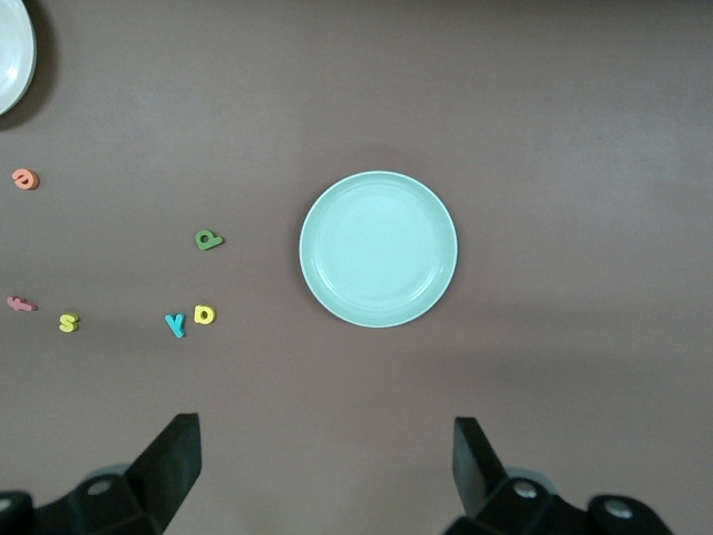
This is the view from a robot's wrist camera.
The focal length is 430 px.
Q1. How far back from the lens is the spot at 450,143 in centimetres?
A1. 54 centimetres

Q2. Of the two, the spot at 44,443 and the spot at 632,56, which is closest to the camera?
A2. The spot at 632,56

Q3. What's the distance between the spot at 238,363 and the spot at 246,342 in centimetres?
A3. 3 centimetres

